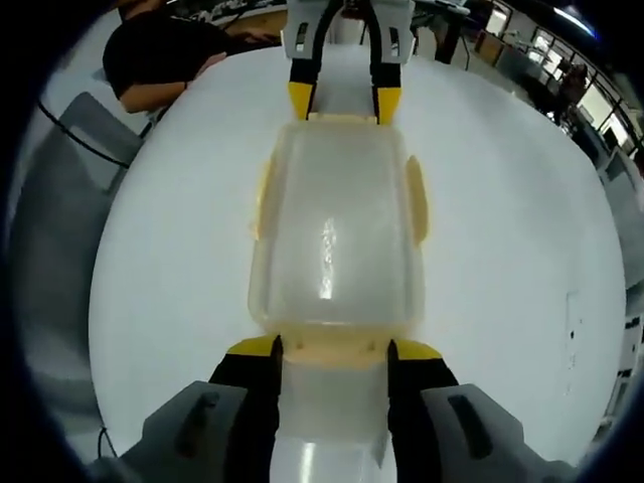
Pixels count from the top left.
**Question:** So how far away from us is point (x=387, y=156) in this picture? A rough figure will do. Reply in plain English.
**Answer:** 17 cm from the camera.

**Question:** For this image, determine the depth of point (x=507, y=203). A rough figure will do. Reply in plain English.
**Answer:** About 16 cm from the camera.

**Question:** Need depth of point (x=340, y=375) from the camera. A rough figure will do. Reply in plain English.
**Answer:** It's roughly 12 cm from the lens.

